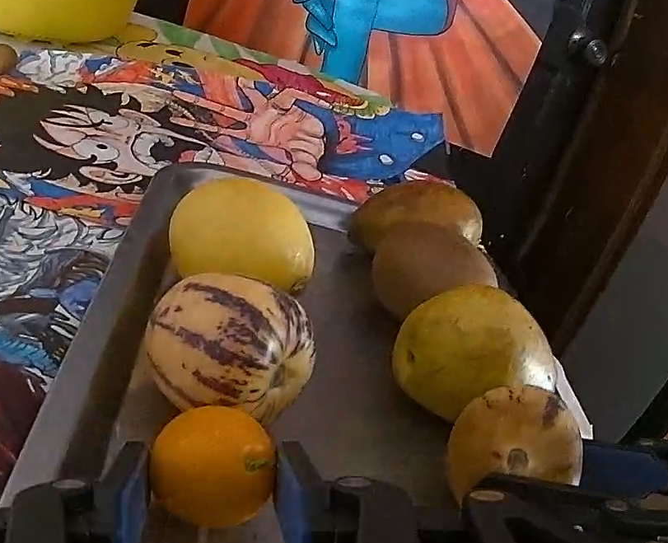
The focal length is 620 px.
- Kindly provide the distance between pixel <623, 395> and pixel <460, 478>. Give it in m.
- Around 0.765 m.
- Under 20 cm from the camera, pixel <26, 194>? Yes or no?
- No.
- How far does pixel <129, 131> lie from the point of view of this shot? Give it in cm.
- Around 38.9 cm.
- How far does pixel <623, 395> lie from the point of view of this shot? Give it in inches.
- Around 32.7 in.
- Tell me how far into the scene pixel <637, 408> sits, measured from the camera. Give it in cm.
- Around 79.6 cm.
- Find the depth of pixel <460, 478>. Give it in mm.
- Around 188 mm.
